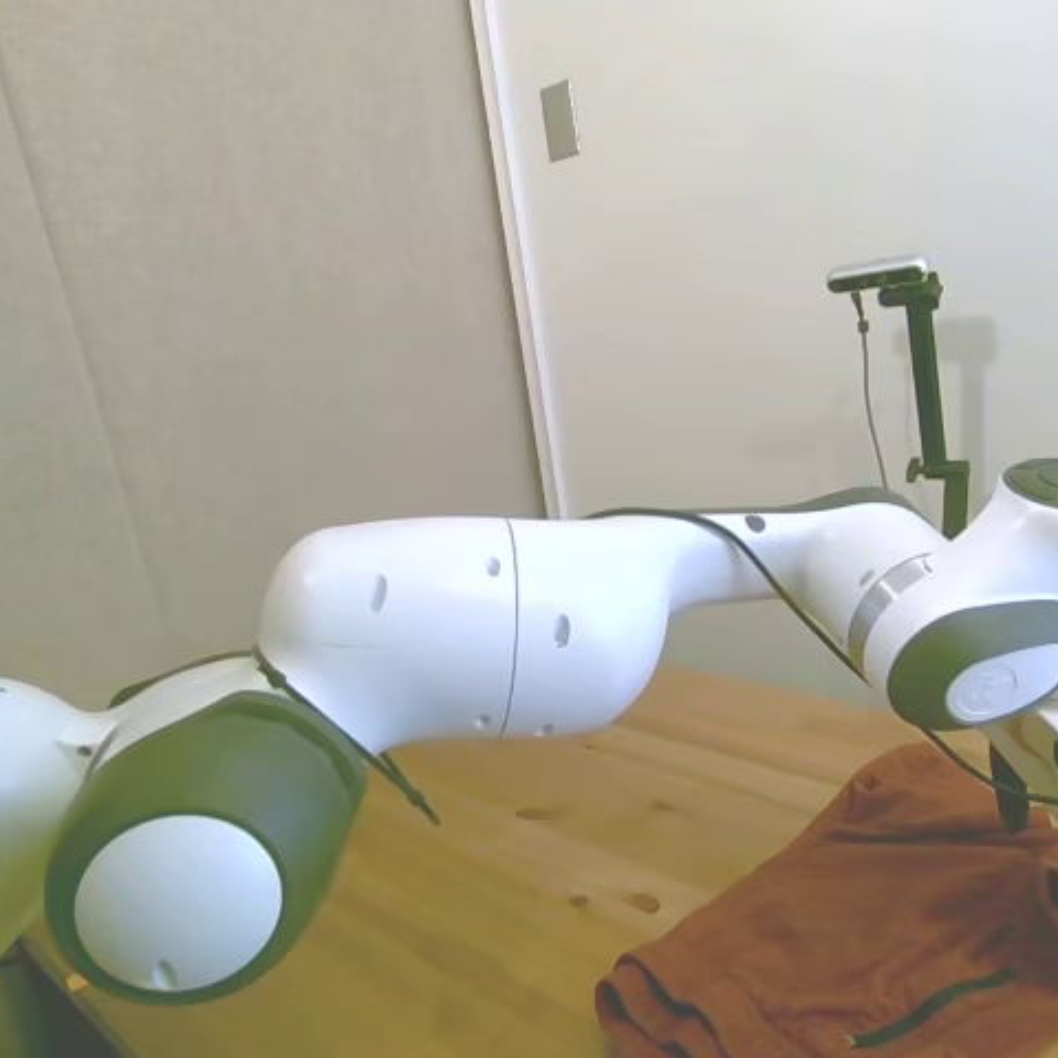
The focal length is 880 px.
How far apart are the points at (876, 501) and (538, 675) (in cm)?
28.6
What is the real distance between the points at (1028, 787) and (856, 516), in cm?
28.6
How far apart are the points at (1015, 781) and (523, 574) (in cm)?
46.6
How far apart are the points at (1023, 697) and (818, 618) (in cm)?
12.9
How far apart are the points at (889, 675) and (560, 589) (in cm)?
20.5
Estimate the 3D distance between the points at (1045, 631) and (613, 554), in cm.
23.6
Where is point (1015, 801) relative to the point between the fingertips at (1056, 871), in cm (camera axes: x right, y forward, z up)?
-2.4, 1.5, 4.8
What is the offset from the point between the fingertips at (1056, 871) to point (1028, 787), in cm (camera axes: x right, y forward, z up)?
-1.6, 1.1, 6.0
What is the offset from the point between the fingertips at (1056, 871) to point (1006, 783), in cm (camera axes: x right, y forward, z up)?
-3.2, 1.3, 6.2
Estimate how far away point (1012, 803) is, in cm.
67.7
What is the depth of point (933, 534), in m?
0.534
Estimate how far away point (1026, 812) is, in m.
0.685
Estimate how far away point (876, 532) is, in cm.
53.9
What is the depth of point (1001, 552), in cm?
47.6
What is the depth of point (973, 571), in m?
0.477
